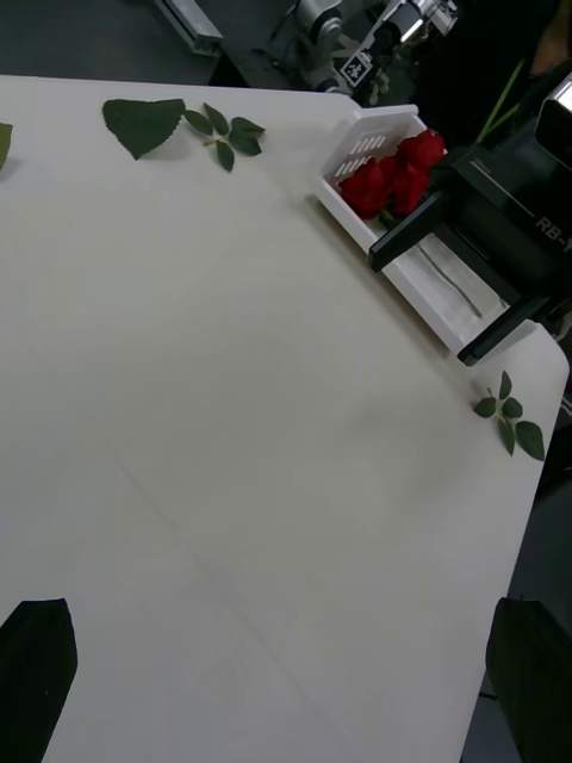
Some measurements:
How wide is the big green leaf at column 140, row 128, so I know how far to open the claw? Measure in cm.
6.8 cm wide.
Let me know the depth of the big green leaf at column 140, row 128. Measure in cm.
I'd say 50.0 cm.
